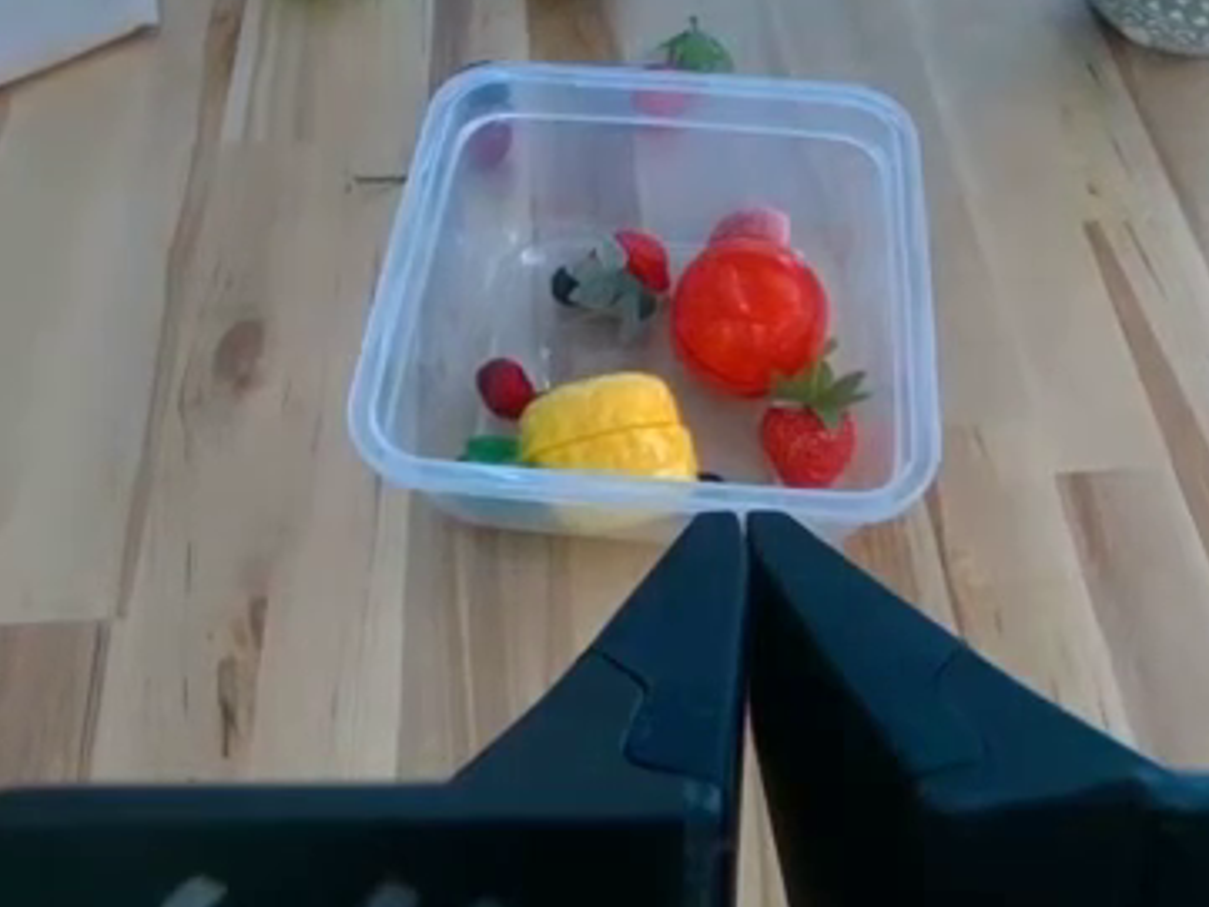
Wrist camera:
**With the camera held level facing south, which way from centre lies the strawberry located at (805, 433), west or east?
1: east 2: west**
2

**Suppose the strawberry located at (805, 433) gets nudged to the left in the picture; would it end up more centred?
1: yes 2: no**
1

